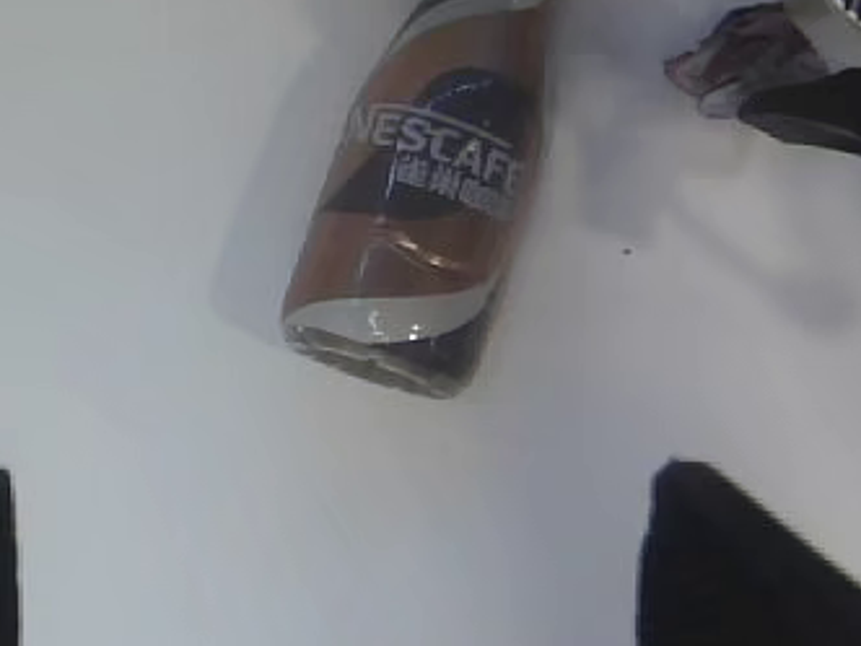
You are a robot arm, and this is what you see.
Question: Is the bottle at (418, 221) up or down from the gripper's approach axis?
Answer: Down

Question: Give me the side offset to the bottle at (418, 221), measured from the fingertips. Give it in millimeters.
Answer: 26 mm to the right

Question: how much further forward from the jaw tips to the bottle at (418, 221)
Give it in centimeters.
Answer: About 21.8 cm

